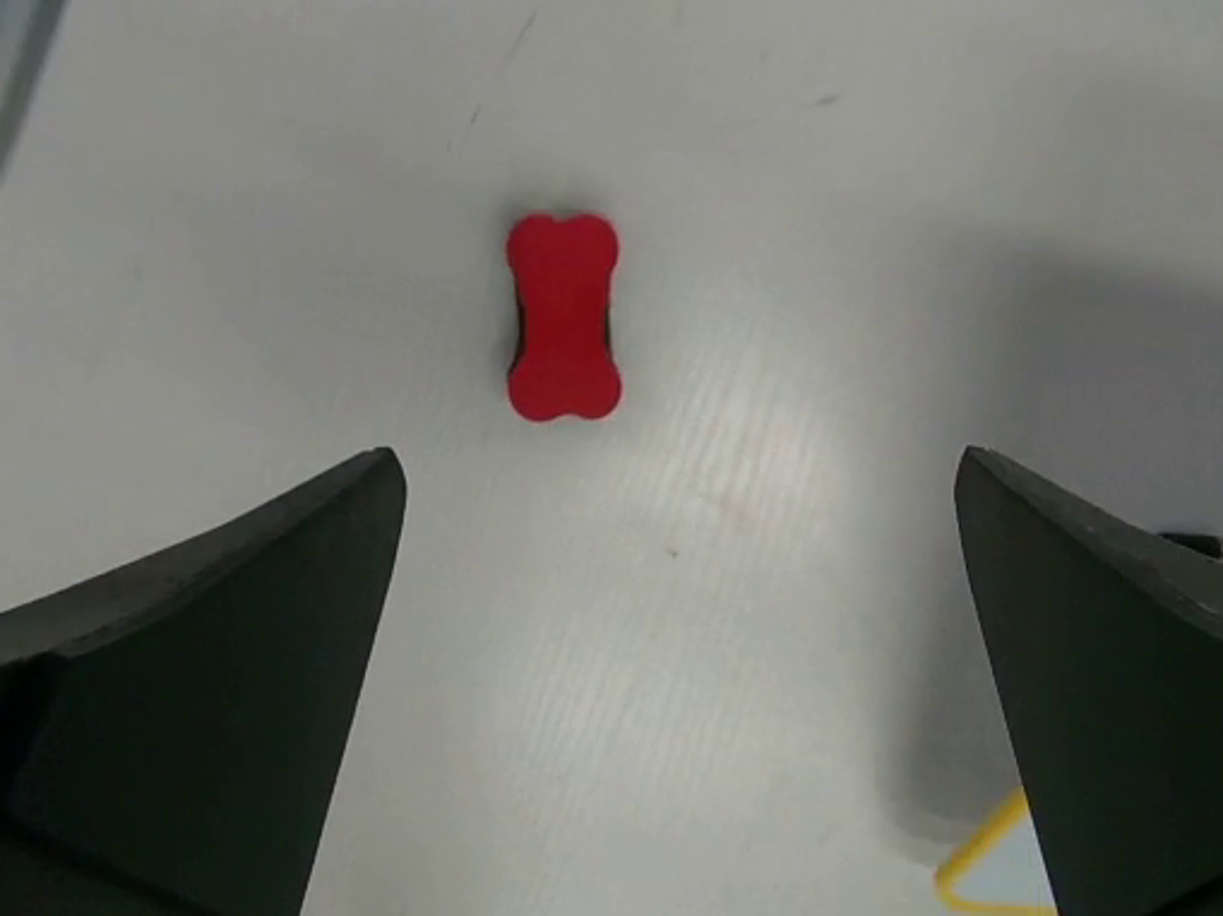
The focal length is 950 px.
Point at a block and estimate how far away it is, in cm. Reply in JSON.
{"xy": [565, 316], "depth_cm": 34.2}
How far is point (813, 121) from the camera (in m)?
0.362
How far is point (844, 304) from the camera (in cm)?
36.8
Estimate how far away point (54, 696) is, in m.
0.069
